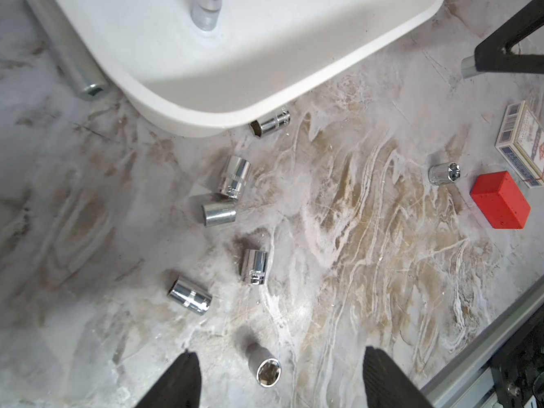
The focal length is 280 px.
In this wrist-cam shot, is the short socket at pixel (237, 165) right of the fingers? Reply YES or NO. NO
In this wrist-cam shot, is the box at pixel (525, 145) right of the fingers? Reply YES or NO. YES
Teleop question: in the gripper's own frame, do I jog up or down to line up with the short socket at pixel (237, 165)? up
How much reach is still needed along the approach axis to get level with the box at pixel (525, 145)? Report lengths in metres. approximately 0.258 metres
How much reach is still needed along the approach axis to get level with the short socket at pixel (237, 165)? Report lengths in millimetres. approximately 108 millimetres
